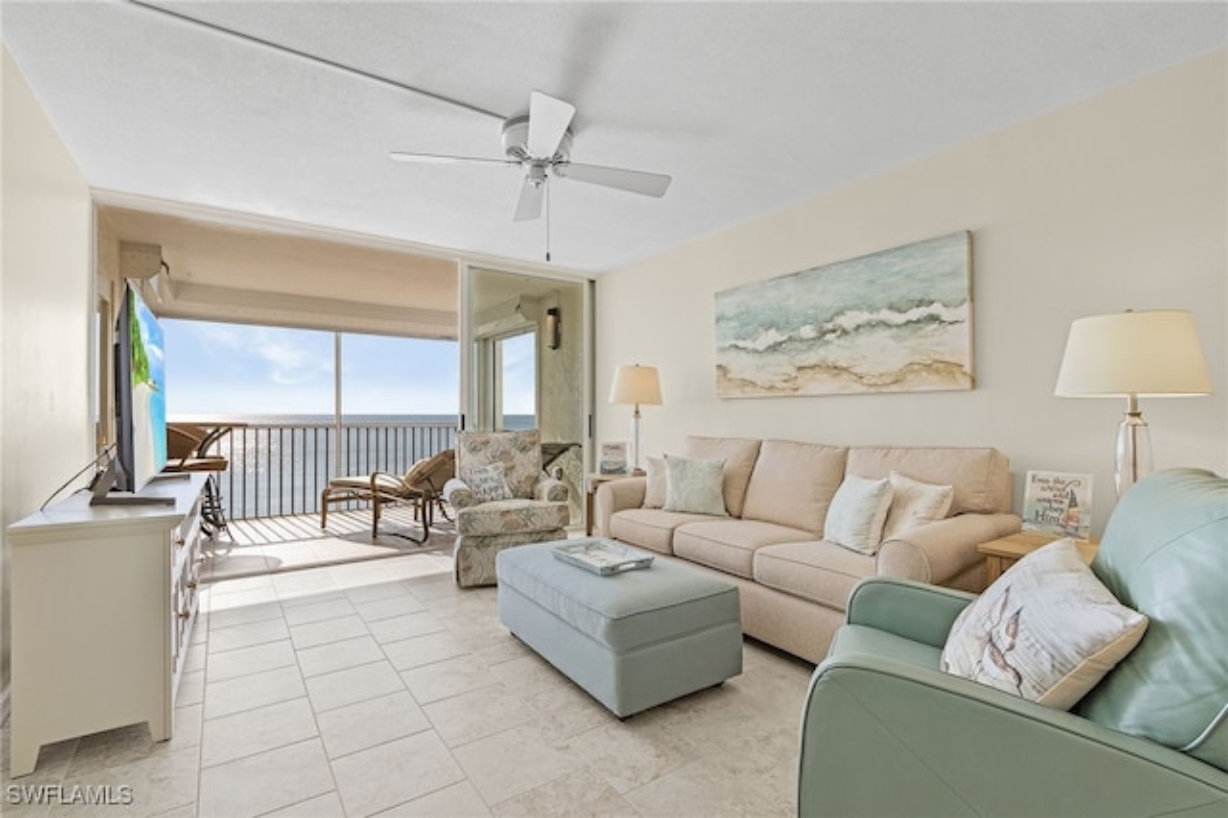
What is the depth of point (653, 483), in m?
3.86
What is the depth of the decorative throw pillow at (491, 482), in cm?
416.0
